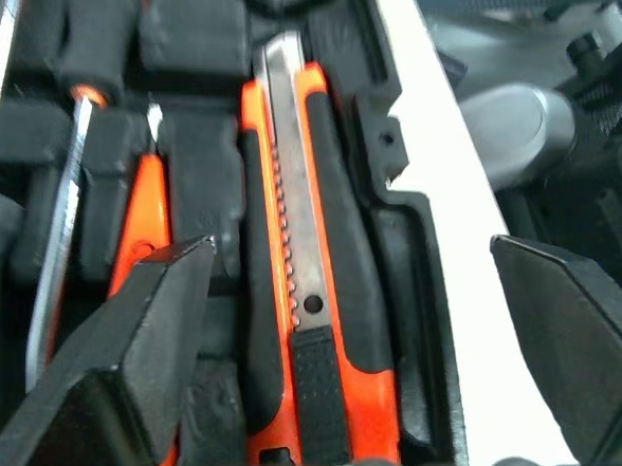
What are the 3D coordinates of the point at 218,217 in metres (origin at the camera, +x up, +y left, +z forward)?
(0.004, 0.025, 0.112)

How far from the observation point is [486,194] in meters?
0.161

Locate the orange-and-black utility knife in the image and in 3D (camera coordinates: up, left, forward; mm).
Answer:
[299,291], at (-15, 3, 112)

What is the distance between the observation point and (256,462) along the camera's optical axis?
0.096 m

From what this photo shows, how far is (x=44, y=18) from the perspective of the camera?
133mm

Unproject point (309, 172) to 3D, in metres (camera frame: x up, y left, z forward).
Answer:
(0.018, 0.000, 0.124)

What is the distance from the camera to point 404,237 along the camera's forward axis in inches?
4.76

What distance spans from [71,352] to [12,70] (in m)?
0.108

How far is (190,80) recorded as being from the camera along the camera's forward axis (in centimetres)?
14.0

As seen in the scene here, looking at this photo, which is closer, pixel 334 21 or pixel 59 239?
pixel 59 239

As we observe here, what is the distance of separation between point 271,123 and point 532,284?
0.088m

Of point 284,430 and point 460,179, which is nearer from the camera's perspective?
point 284,430

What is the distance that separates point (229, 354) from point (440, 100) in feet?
0.444

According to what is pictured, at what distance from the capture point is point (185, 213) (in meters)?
0.111

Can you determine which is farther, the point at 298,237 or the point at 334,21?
the point at 334,21

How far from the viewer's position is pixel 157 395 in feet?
0.224

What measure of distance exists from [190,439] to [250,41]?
0.124m

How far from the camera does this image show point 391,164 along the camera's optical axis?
0.126 metres
